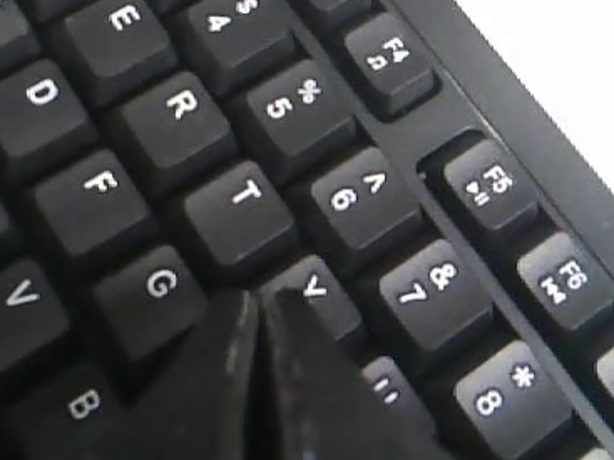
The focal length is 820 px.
So is the keyboard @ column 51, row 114 left of the fingers, or right of them?
left
Along the viewing direction, how far away is the keyboard (cm)?
roughly 13.6 cm
